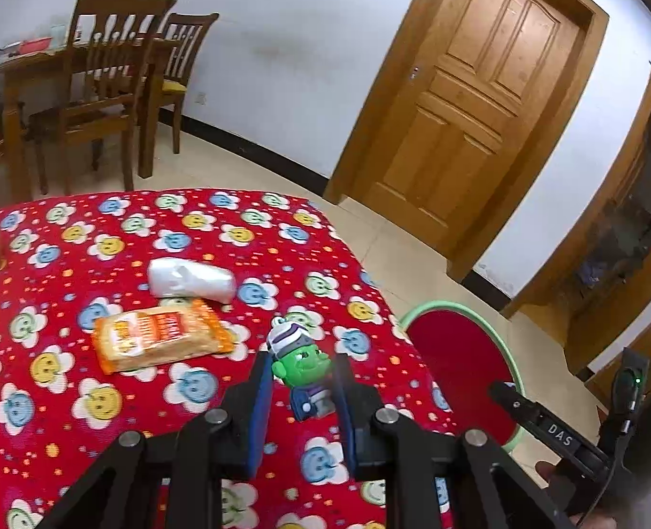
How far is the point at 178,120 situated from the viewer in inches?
56.01

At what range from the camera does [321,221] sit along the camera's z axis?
40.5 cm

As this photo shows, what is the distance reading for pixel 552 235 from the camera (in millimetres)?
1269

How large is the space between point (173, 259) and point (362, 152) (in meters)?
1.611

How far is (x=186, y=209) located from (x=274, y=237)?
11.3 centimetres

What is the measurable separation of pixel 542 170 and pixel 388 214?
1.018 metres

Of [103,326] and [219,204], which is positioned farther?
[219,204]

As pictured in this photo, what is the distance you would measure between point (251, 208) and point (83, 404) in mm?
297

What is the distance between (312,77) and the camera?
1.420m

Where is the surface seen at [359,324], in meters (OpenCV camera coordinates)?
(0.033, 0.059, 0.282)

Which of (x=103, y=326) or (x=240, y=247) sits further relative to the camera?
(x=240, y=247)

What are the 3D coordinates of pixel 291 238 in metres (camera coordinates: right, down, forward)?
(-0.041, -0.032, 0.351)

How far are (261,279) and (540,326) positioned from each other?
2275mm

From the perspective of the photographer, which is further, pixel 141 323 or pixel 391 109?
pixel 391 109

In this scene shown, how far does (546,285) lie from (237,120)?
8.302ft

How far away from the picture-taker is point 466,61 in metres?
1.216

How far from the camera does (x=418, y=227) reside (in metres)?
1.806

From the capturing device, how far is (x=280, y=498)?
139 millimetres

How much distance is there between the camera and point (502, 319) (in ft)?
5.147

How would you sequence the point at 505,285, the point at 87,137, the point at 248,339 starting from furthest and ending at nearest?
the point at 505,285 → the point at 87,137 → the point at 248,339

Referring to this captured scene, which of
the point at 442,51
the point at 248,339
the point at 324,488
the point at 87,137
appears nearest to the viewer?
the point at 324,488

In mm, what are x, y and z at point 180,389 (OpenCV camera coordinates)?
(-98, 85, 169)

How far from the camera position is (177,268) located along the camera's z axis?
0.213 metres
